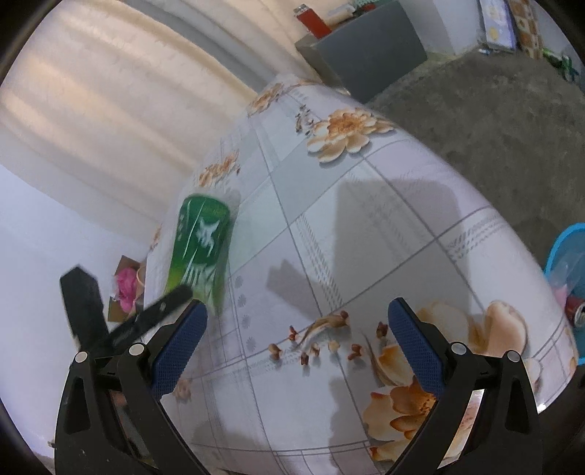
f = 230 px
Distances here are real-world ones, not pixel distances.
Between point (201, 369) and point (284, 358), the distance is 13 cm.
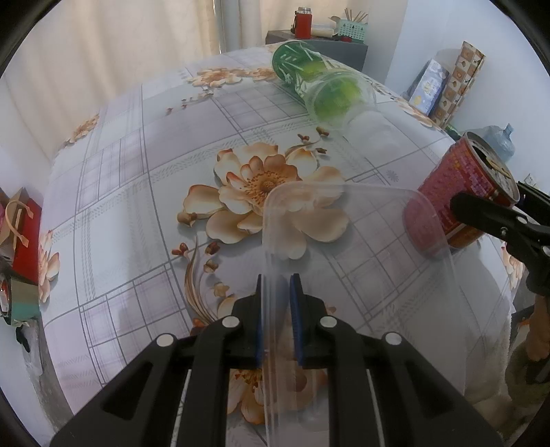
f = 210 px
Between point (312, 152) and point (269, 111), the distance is 8 cm.
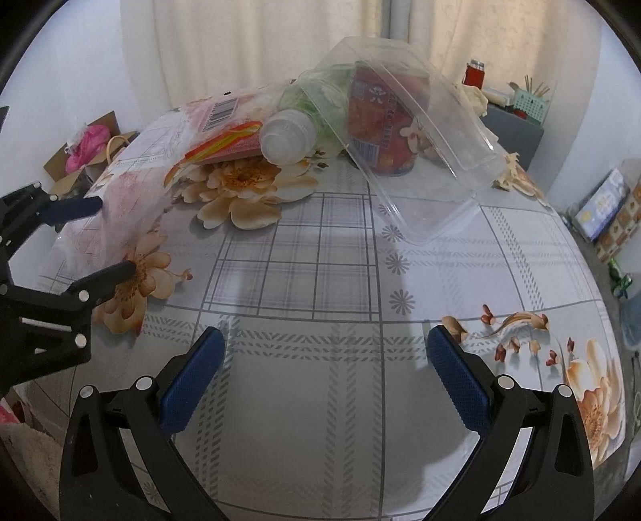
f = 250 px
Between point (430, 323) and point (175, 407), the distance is 13 cm.
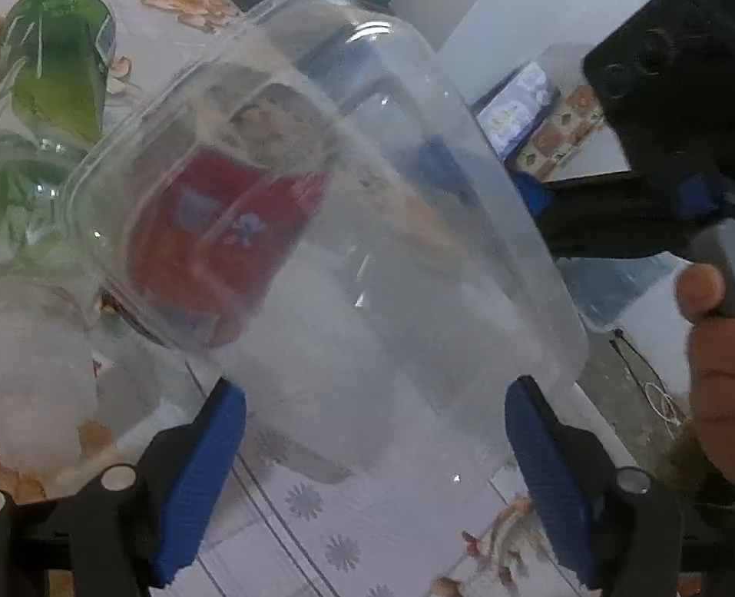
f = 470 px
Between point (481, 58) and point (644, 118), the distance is 133 cm.
